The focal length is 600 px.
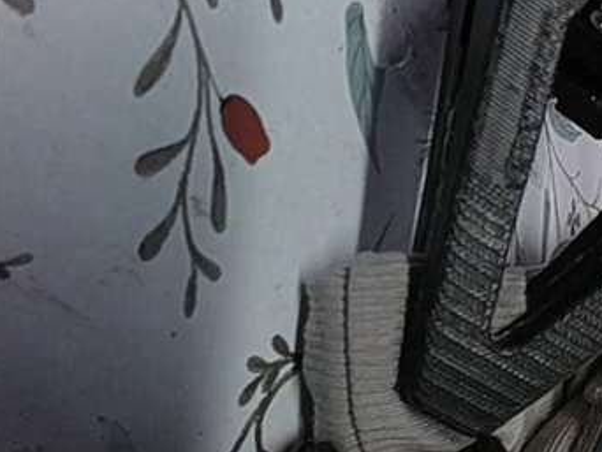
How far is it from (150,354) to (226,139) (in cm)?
3.3

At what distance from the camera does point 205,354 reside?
8.6cm

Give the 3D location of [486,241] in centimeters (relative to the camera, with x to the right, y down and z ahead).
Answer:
(2.5, 0.2, 7.9)

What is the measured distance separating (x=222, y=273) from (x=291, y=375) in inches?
0.90

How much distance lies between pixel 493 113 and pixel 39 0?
2.34 inches

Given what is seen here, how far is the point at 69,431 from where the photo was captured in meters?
0.070

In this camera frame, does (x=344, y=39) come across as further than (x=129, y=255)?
Yes

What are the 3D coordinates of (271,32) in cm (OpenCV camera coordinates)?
(-0.5, -3.1, 9.3)

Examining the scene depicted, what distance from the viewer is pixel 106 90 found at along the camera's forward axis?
73 millimetres

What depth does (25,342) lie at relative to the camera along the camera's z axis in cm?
6.6

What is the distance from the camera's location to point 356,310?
3.51 inches

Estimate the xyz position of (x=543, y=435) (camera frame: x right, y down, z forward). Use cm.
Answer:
(5.0, 4.6, 11.6)

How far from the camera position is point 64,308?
2.76 inches

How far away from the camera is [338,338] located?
0.090 meters

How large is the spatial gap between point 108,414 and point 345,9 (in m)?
0.080

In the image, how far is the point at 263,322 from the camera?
0.308ft

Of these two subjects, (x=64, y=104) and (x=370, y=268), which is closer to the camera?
(x=64, y=104)

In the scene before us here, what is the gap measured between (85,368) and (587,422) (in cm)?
9.8

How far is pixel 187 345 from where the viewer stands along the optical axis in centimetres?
8.4

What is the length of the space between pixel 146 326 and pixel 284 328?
0.026m
